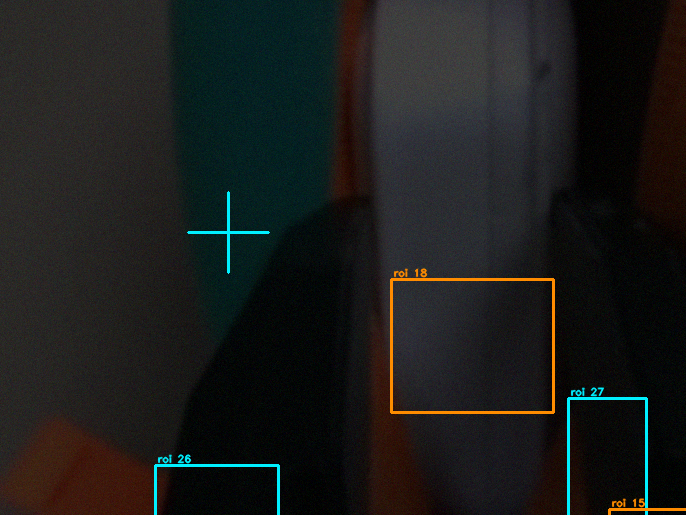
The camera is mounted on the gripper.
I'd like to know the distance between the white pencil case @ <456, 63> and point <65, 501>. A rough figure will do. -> ~19cm
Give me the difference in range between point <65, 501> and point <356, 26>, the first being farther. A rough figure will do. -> ~14cm
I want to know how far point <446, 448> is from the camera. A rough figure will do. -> ~14cm
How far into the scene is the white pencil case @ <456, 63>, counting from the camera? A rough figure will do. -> ~12cm
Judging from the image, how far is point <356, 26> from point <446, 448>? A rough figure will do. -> ~6cm
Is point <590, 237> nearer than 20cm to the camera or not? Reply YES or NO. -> YES
